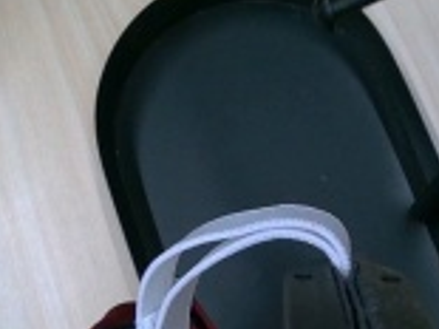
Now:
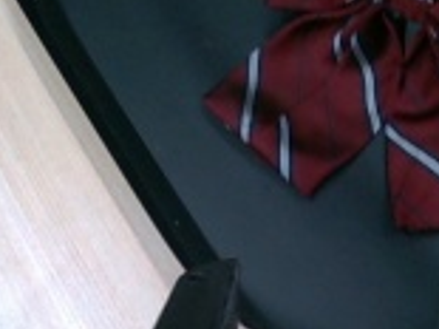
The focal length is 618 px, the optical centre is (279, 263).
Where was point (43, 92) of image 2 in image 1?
[109, 242]
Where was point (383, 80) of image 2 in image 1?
hidden
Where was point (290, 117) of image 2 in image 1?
hidden
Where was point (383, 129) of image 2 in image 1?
out of view
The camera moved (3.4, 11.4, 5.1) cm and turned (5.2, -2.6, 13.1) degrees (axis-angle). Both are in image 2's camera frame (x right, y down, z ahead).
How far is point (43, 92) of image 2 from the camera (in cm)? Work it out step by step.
Same point in image 1: (109, 242)
Lens distortion: small
With the camera's turn undone = (109, 242) rotated by (-5.2, 2.6, -13.1) degrees = (144, 333)
Disparity in y = 333 - 92 = 241 px
Pixels from centre = 333 - 263 = 70 px
Depth = (focal length * move down - pixels from centre * move ahead) / disparity = (618 * 11.4 - 70 * 5.1) / 241 = (7045.2 - 357) / 241 = 6688.2 / 241 = 27.8 cm
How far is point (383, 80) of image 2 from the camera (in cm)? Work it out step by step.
Same point in image 1: hidden, so can't triangulate
Depth ~ 25.0 cm
